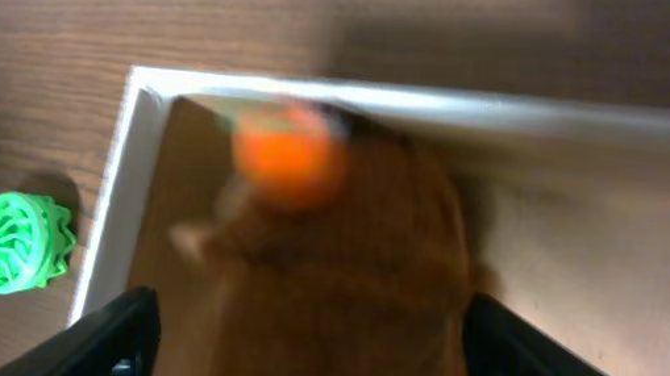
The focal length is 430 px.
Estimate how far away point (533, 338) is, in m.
0.067
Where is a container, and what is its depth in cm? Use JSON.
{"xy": [646, 278], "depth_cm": 14.3}
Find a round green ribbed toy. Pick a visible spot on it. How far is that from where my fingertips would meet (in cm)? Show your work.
Where the fingertips would meet: pixel (304, 325), depth ≈ 9.5 cm
Round green ribbed toy: pixel (21, 238), depth ≈ 21.0 cm
Ahead = object depth - fingertip depth = 21.0 - 9.5 = 11.5 cm
Right of the fingertips ≈ -14.1 cm
Down from the fingertips ≈ 0.0 cm
Straight-line distance = √(ahead² + right² + down²) = √(11.5² + (-14.1)² + 0.0²) = 18.2 cm
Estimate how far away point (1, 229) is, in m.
0.215
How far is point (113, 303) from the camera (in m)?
0.081
